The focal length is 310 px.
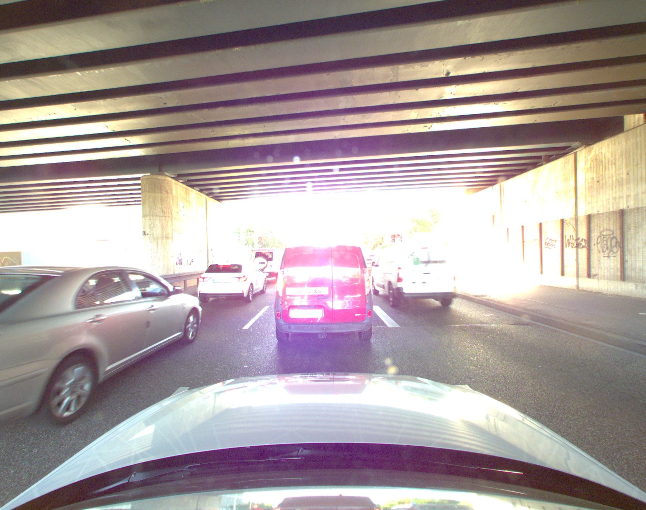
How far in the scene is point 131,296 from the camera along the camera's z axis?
399cm

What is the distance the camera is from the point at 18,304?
252cm

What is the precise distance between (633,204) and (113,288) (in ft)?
39.8

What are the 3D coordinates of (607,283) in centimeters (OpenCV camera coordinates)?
(849, 84, 927)

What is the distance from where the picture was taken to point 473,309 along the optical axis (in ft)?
28.2

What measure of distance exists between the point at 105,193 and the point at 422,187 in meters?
18.1

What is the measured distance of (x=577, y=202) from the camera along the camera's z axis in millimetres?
10290

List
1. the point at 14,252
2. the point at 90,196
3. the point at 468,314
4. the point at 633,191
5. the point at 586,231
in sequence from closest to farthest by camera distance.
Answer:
the point at 468,314 → the point at 633,191 → the point at 586,231 → the point at 90,196 → the point at 14,252

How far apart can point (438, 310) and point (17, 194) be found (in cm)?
2181

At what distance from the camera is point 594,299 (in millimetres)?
8315

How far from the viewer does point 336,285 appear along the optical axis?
17.0ft

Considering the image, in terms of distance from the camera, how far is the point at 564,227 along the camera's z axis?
10.8m

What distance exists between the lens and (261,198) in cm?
1962

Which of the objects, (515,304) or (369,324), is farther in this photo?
(515,304)

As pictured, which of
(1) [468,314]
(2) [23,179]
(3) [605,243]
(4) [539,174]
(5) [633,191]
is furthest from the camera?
(2) [23,179]

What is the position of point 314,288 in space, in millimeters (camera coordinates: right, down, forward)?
(-155, 557, 5192)

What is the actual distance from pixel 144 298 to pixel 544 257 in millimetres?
13382

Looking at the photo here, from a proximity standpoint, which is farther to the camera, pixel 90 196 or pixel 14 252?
pixel 14 252

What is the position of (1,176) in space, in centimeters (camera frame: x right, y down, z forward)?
(-1525, -365, 1434)

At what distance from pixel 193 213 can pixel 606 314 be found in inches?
605

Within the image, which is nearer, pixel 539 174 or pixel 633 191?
pixel 633 191

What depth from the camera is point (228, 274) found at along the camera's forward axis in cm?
990

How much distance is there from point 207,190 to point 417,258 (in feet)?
42.5
